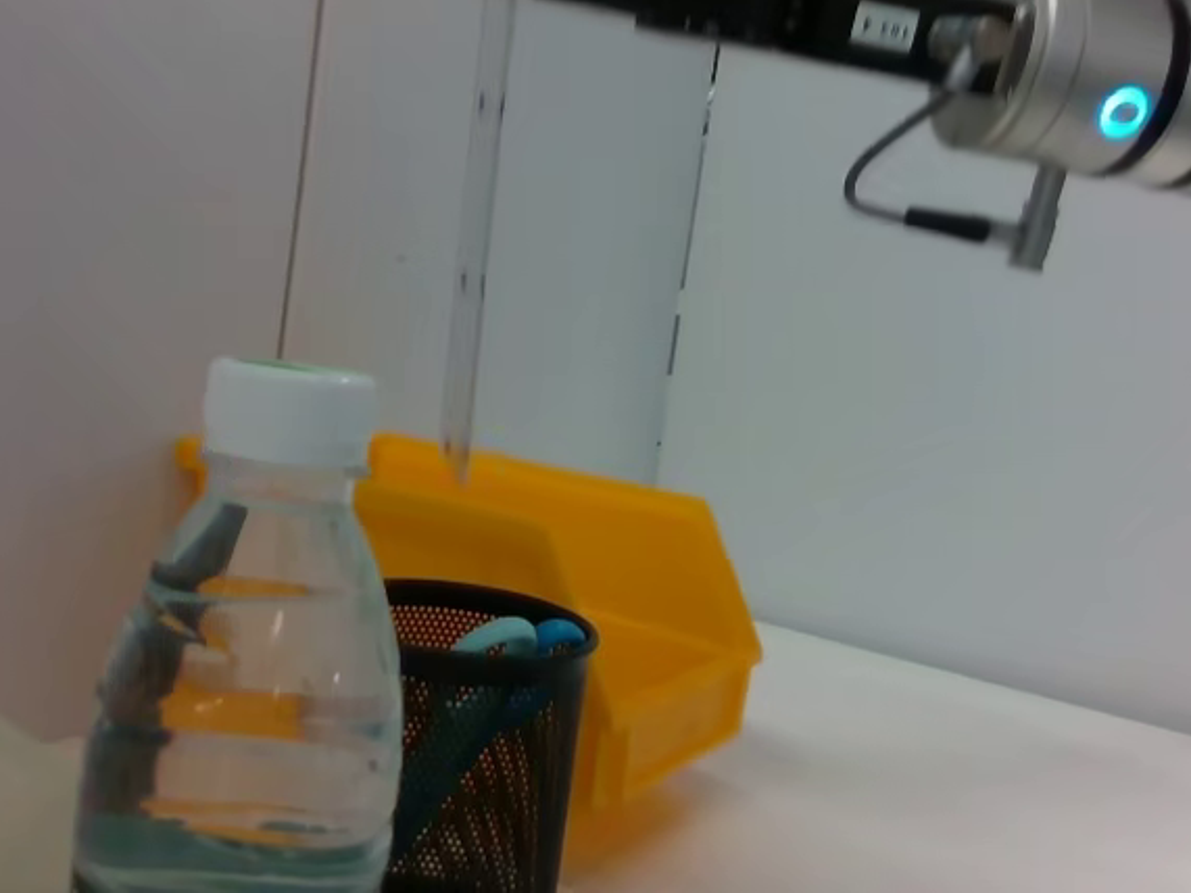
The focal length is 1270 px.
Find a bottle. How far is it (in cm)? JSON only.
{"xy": [245, 741], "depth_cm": 22.8}
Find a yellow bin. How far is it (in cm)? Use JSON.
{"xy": [624, 553], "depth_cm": 56.6}
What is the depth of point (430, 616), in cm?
40.1
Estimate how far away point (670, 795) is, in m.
0.53
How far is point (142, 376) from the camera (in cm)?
50.8
